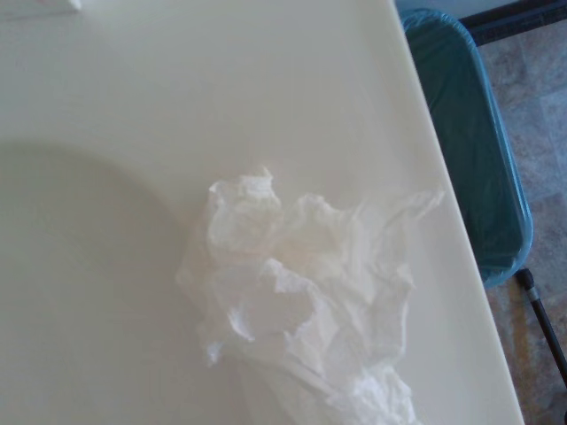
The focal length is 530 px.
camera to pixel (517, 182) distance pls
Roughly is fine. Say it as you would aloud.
Sixty-nine centimetres
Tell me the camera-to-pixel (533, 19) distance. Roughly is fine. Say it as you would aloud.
One hundred eight centimetres
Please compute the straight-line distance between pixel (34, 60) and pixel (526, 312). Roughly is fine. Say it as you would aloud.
One hundred nine centimetres
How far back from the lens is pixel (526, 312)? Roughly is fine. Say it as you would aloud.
One hundred ten centimetres
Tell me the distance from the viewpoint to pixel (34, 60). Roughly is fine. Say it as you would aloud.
Twenty-three centimetres
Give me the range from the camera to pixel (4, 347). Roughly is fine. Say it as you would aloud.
Twenty-four centimetres
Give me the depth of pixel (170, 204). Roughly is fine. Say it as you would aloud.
Twenty-four centimetres
